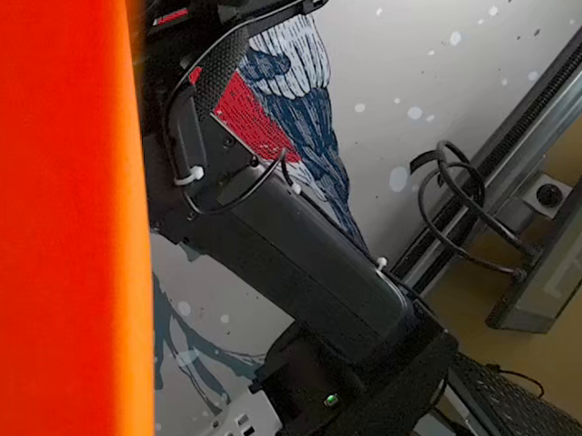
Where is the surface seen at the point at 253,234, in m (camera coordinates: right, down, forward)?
(-0.020, 0.007, 0.304)

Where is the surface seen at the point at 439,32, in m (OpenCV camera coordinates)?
(0.147, -0.184, 0.695)

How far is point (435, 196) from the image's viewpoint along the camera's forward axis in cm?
72.6

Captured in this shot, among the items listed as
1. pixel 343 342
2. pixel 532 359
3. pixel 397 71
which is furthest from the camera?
pixel 532 359

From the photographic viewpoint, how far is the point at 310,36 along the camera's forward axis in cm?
66.4

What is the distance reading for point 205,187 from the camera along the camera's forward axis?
0.922ft

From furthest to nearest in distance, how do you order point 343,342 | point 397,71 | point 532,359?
point 532,359 > point 397,71 > point 343,342

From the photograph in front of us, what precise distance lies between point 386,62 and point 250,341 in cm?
34.6

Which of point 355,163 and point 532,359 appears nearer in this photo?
point 355,163

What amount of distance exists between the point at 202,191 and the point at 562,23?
22.42 inches

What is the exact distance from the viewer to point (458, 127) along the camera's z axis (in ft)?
2.413

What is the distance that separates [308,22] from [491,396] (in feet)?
1.317

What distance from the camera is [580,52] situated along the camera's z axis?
713 millimetres

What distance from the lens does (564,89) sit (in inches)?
28.04

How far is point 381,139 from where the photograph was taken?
722 mm

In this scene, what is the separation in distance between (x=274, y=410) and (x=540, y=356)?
1.998ft

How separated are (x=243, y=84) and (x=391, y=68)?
15.9 centimetres

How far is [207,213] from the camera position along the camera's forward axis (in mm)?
285

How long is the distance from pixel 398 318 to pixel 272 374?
0.093 m

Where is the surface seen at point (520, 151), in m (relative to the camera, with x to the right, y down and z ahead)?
(0.232, -0.067, 0.724)

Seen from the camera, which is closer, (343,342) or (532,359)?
(343,342)

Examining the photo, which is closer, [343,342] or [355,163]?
[343,342]

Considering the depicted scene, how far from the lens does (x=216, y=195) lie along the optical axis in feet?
0.930
